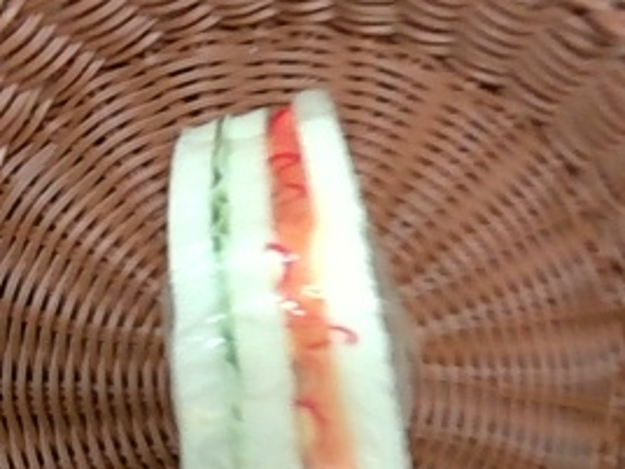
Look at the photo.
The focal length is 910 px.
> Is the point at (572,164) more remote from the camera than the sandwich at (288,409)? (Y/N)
Y
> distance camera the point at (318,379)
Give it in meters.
0.186 m
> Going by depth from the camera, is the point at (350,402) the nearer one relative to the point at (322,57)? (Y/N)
Y
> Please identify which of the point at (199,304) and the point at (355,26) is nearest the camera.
the point at (199,304)
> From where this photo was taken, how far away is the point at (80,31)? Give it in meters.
0.269 m
